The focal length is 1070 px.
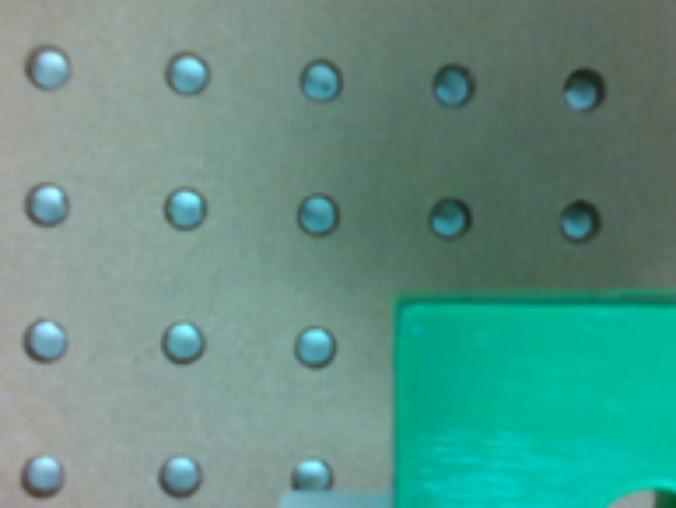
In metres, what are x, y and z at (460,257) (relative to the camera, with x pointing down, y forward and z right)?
(0.001, 0.206, 0.024)

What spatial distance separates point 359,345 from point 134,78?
0.07 metres

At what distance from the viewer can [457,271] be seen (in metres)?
0.21

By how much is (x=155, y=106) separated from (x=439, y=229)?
0.06 meters

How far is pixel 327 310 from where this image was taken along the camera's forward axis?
0.675ft

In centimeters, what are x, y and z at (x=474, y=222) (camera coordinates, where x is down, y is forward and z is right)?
(-0.6, 20.6, 2.6)

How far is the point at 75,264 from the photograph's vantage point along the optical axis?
20.3 centimetres

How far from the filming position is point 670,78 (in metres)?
0.21

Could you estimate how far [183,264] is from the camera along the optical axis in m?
0.20

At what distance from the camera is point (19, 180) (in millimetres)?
202

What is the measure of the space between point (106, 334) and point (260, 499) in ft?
0.14

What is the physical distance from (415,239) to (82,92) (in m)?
0.07

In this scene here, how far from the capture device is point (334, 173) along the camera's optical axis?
0.670 feet

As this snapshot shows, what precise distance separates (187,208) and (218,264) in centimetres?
1.2

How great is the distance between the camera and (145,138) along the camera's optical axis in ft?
0.66

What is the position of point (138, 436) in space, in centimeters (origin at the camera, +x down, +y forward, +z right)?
(3.4, 20.5, -3.8)

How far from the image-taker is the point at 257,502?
0.21m

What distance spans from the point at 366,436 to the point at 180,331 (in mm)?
41
